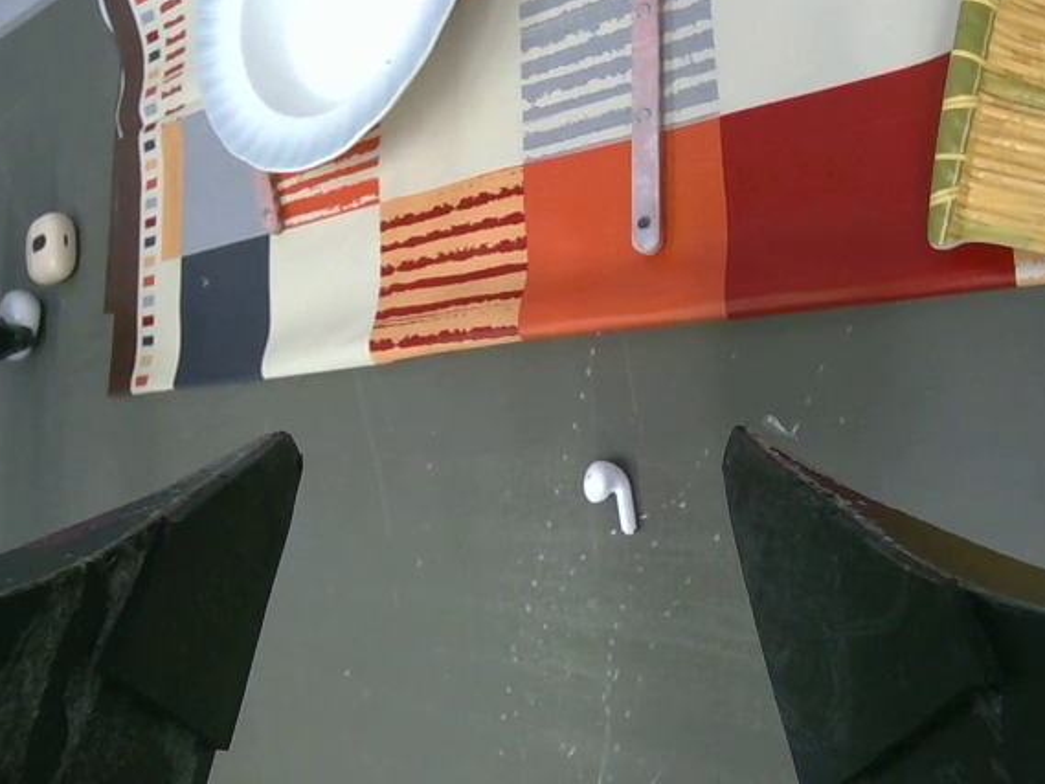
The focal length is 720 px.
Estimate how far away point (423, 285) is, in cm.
36.1
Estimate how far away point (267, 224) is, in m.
0.428
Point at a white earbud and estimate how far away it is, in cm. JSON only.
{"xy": [605, 480], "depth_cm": 29.3}
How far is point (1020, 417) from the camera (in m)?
0.228
